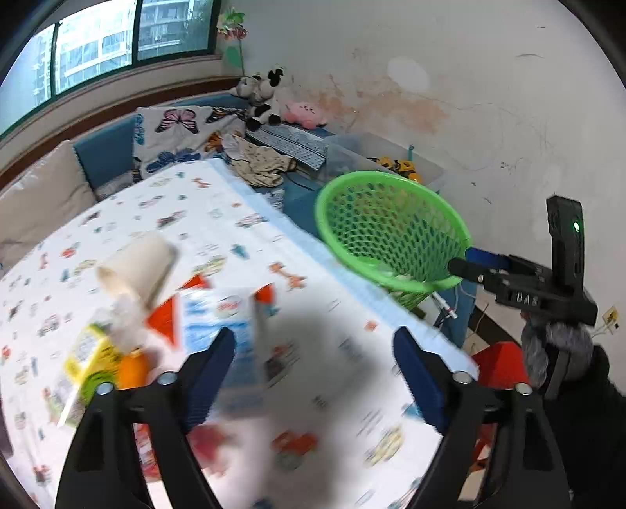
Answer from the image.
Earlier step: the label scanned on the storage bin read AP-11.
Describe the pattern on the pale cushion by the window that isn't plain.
It is printed with butterflies.
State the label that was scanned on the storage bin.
The scanned label was AP-11.
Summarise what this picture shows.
A robot gripper is over a table with a printed white cloth holding snack packets and a green basket, with cushions and soft toys by a window behind and another robotic device at the right.
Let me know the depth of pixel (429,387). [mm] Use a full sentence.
In camera coordinates, pixel (429,387) has a depth of 68 millimeters.
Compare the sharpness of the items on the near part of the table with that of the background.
The items on the near part of the table look blurry, while the background is sharper.
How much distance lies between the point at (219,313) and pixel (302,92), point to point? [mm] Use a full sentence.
Going straight from the point at (219,313) to pixel (302,92) covers 1332 millimeters.
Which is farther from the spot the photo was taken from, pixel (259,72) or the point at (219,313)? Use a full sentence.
Seen from the camera, of pixel (259,72) and the point at (219,313) the further one is pixel (259,72).
